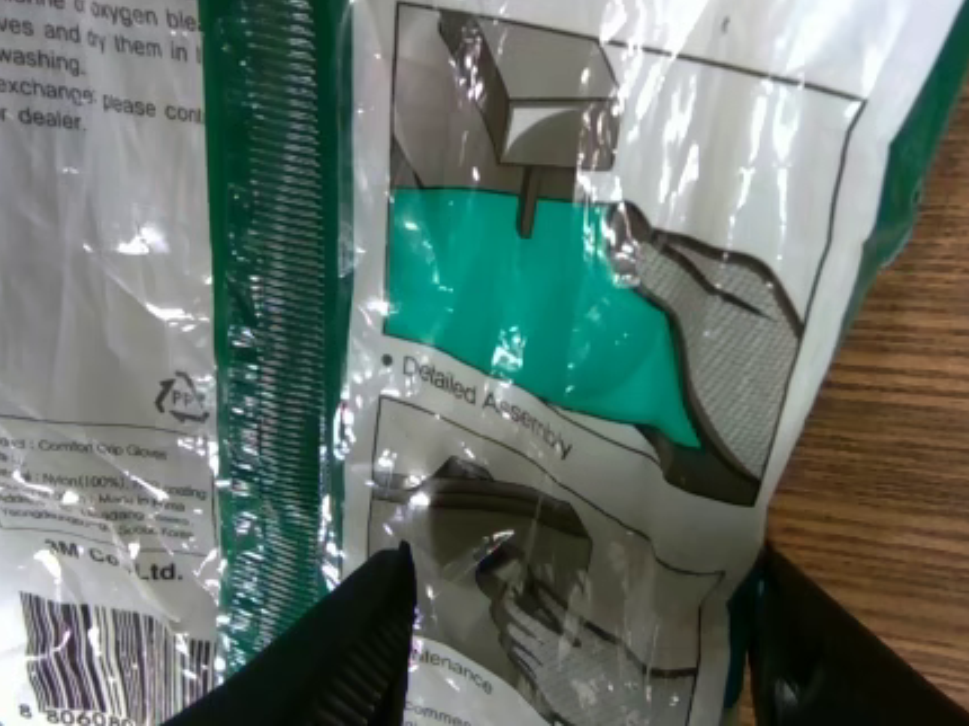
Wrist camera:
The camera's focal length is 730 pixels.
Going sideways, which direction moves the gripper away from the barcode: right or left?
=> right
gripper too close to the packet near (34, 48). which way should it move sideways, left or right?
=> right
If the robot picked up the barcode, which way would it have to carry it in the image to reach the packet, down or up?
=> up
